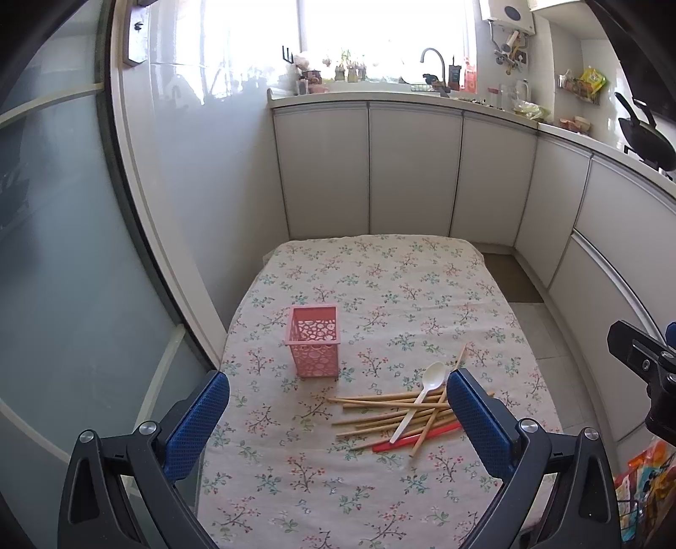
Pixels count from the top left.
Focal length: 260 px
Input: distance from point (398, 377) to the white spoon at (423, 393)?
a) 186 mm b) 55 mm c) 102 mm d) 30 mm
Output: b
Input: If you measured from the camera, how much farther would point (326, 75) be than the red spoon at (400, 443)?
a) 832 mm b) 3293 mm c) 1656 mm d) 6551 mm
Output: a
Input: Estimate the camera's range to the white spoon at (423, 393).
a) 240 mm b) 373 mm
Output: b
Input: distance from the pink perforated holder at (314, 346) to the floral-cloth table at (380, 287)?
a) 281 mm b) 179 mm c) 440 mm d) 115 mm
Output: a
Input: More than 610 mm between the camera and the pink perforated holder at (314, 346)?
a) Yes b) No
Output: b
Input: From this vantage point, how far off is the floral-cloth table at (380, 287)?
a) 960 mm b) 369 mm c) 229 mm d) 595 mm
Output: d
Input: Can you tell how far point (398, 377) is from the camera?
a) 416 mm b) 899 mm
Output: a
